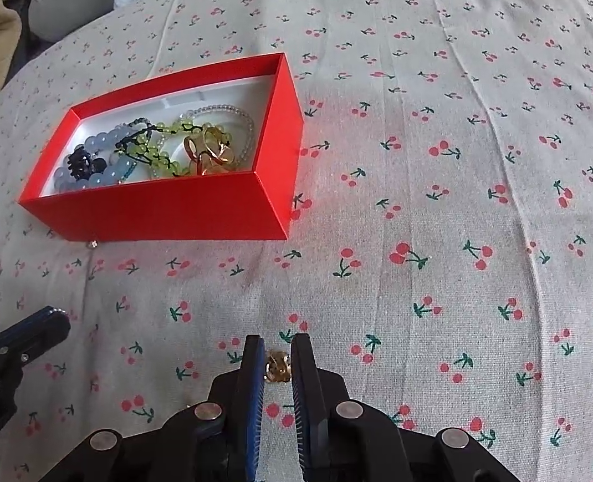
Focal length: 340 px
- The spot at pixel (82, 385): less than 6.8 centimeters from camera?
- no
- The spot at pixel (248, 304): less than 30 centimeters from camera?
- yes
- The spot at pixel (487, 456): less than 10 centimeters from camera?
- yes
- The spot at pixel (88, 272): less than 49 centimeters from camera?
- yes
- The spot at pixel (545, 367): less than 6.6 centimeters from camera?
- no
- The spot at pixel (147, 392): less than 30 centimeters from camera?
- yes
